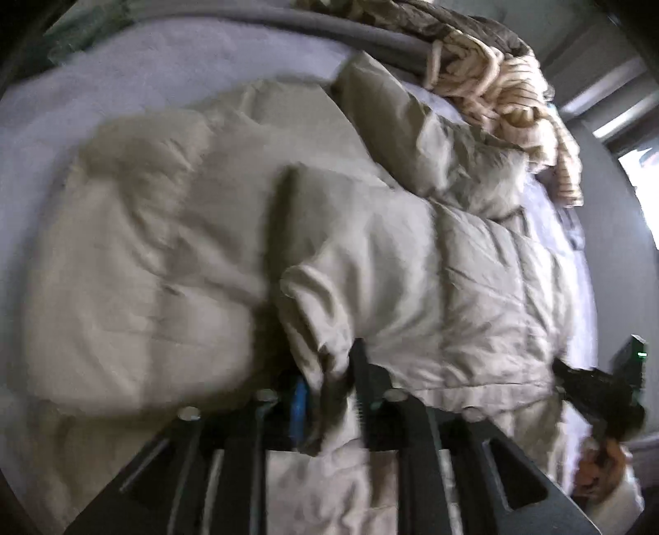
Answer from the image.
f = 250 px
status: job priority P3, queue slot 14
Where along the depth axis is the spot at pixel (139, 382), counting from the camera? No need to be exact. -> Around 82 mm.
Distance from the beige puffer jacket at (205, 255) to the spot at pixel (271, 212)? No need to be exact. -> Around 37 mm.
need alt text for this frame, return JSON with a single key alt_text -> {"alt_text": "Wrist view of a black gripper pinching a fold of a beige quilted garment on a pale sheet"}
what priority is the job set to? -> P3
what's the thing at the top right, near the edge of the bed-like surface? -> It's a bunched-up piece of cream or beige fabric that looks knitted or ribbed.
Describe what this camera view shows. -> A black two-fingered gripper is pinching a fold of a beige quilted garment spread on a pale sheet, with a hand holding another black device at the right.
